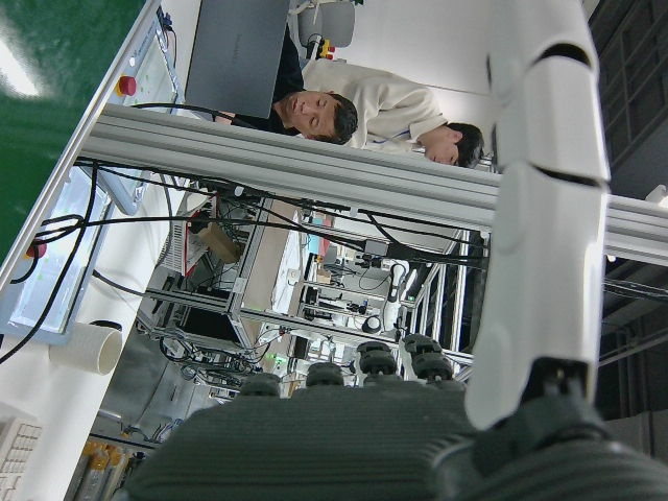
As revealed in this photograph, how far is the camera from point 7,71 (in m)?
0.29

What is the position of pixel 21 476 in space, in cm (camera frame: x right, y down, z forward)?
(-52.9, 37.5, 80.8)

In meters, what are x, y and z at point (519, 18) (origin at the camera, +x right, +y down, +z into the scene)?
(0.037, -0.047, 0.097)

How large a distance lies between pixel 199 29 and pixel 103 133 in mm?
787

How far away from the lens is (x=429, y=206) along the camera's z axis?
0.51 metres

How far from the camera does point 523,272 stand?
0.08 m

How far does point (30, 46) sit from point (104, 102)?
0.311ft

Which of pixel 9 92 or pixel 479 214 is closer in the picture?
pixel 9 92

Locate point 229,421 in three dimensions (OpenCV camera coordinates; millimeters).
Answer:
(-21, 34, 97)

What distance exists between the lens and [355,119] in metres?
1.53

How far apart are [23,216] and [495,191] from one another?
428 millimetres

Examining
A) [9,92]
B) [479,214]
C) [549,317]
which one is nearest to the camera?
[549,317]

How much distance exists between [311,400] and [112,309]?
1058 mm

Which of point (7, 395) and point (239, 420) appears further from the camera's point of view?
point (7, 395)

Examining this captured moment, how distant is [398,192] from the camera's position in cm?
52.0

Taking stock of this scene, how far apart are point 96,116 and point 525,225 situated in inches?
15.59

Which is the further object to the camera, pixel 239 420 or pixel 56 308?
pixel 56 308

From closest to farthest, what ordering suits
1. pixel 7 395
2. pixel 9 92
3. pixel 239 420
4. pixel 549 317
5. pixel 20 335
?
pixel 549 317 → pixel 239 420 → pixel 9 92 → pixel 20 335 → pixel 7 395

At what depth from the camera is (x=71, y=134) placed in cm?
36.1

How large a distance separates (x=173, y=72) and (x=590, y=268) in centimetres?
98.8

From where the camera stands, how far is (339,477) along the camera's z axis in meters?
0.08

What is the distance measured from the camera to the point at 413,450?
8.8 cm

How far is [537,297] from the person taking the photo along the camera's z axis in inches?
3.00
